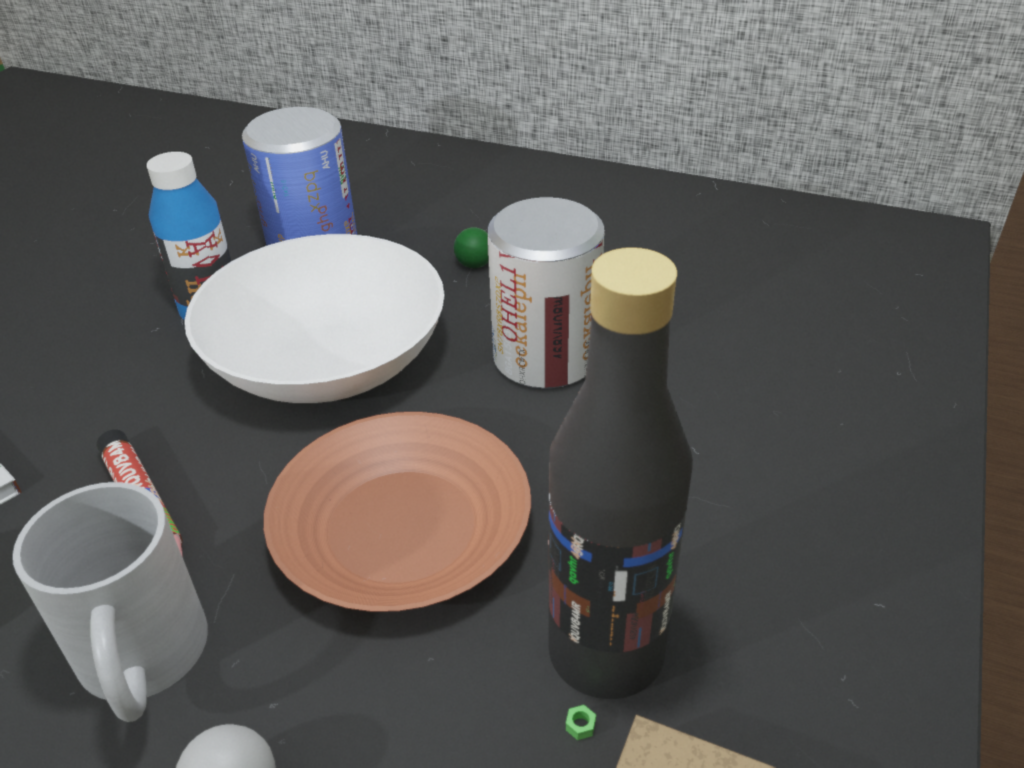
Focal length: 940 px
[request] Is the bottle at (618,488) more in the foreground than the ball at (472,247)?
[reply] Yes
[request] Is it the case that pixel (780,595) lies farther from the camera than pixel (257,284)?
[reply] No
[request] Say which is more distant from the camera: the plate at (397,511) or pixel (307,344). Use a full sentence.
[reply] Between the plate at (397,511) and pixel (307,344), the greater distance from the camera belongs to pixel (307,344).
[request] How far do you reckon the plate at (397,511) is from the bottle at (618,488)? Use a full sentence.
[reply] Taking depth into account, the plate at (397,511) and the bottle at (618,488) are 217 mm apart.
